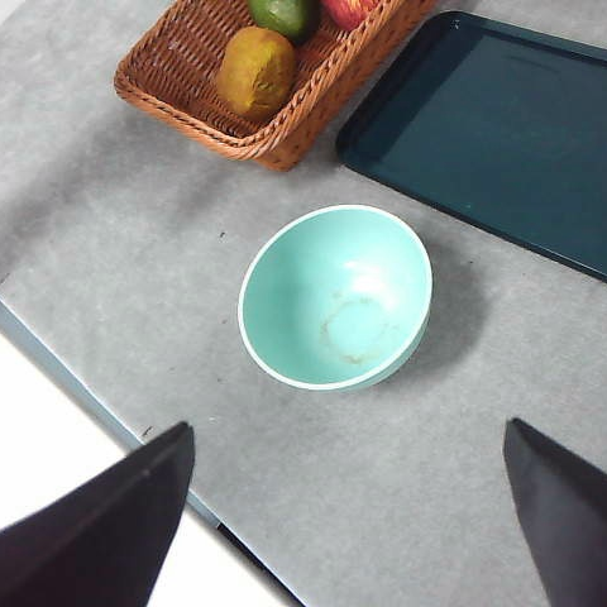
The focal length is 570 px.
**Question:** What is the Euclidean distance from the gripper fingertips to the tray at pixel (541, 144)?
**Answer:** 33.3 centimeters

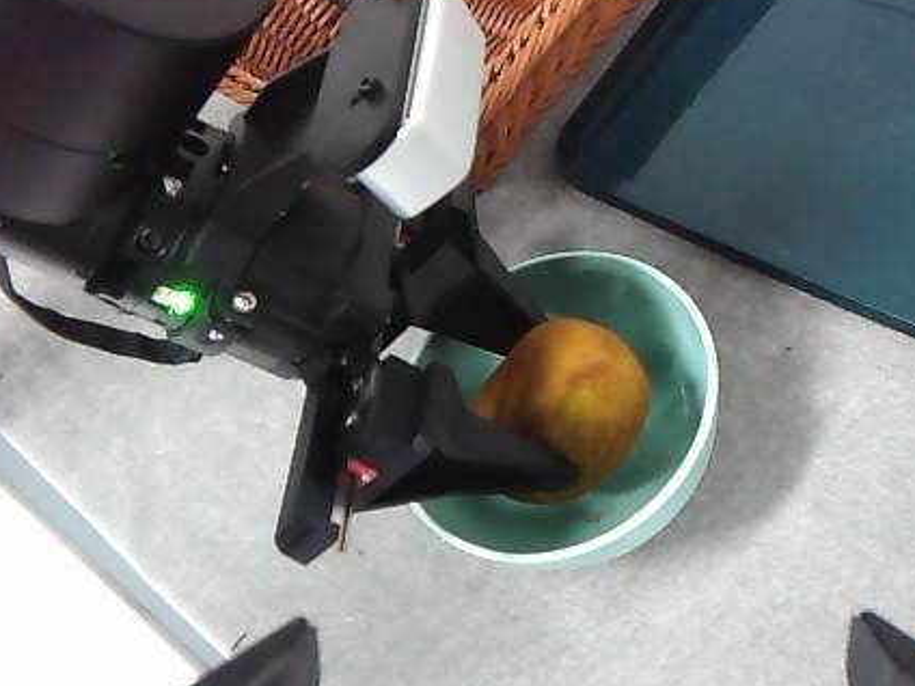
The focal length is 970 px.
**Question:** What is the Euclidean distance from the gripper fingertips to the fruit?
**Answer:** 19.3 centimeters

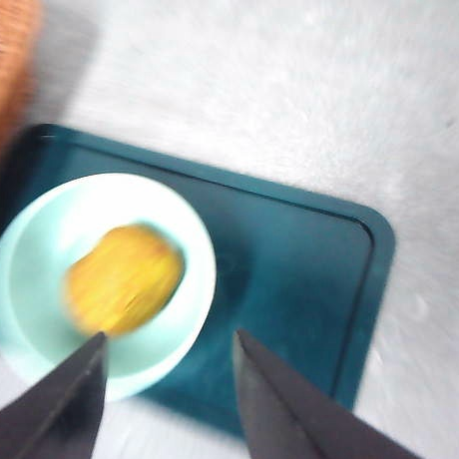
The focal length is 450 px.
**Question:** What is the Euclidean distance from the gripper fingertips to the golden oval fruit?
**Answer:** 12.9 centimeters

